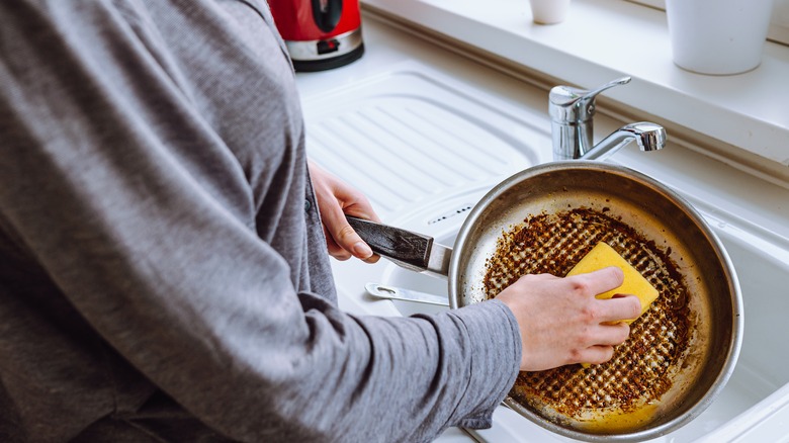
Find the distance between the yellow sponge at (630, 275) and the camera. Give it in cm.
105.0 cm
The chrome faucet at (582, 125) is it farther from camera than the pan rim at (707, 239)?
yes
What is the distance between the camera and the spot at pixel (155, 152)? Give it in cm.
73.6 cm
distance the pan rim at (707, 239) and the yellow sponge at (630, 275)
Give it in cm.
7.7 cm
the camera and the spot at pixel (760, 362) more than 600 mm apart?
yes
